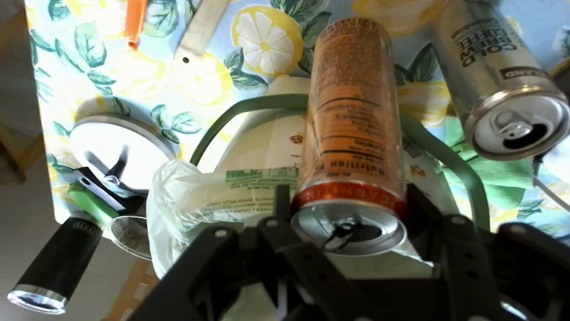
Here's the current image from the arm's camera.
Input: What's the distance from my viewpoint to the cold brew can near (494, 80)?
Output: I'd say 7.9 in.
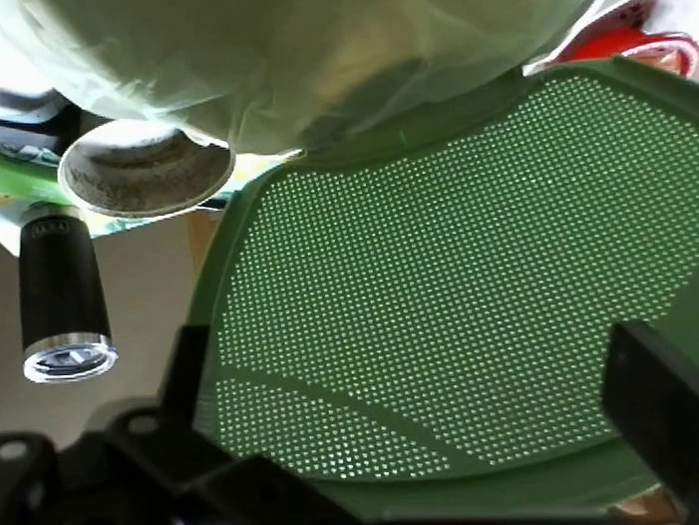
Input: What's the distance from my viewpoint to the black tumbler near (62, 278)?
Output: I'd say 27.6 in.
